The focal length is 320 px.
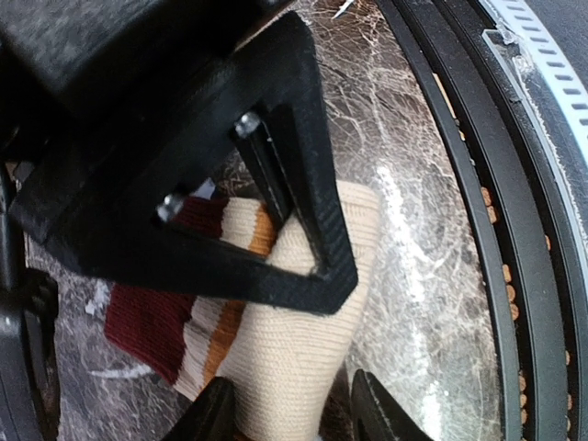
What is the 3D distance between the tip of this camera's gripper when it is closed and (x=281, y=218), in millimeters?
53

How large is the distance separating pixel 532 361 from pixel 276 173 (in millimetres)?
134

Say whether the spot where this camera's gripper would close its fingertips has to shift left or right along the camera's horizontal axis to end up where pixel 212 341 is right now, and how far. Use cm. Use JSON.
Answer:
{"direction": "left", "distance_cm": 2.8}

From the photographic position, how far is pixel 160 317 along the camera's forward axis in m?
0.12

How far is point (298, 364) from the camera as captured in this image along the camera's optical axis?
0.09 m

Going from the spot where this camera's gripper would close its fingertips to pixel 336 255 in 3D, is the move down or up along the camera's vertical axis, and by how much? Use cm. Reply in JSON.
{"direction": "up", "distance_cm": 4.2}

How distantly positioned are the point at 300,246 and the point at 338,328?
0.03 metres

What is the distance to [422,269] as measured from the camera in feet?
0.38

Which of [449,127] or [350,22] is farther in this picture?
[350,22]

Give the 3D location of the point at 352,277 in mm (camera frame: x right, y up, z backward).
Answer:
(20, -17, -93)

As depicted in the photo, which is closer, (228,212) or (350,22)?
(228,212)

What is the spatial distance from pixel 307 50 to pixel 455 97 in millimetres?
119

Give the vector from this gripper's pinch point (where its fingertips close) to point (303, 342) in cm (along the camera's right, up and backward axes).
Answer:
(0.3, 1.6, 0.3)

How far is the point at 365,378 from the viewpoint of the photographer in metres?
0.08

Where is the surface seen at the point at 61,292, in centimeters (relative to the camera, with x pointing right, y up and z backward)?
(-11.5, -3.6, -13.0)

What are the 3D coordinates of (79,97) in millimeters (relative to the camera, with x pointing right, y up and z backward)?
(-26, 16, -32)

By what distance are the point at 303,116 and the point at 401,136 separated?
0.278 ft

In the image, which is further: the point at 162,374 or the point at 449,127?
the point at 449,127

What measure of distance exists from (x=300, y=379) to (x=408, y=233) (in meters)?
0.07

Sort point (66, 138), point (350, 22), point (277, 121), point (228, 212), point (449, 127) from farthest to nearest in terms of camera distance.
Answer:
point (350, 22) → point (449, 127) → point (228, 212) → point (277, 121) → point (66, 138)

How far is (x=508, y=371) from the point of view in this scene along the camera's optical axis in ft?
0.33

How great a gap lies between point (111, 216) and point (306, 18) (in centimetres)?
17.1

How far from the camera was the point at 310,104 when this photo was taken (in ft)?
0.21

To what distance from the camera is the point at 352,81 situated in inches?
5.64

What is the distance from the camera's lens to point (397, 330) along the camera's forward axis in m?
0.11

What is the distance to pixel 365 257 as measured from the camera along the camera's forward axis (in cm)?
10.1

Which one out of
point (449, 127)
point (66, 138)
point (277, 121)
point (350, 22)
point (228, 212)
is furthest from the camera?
point (350, 22)
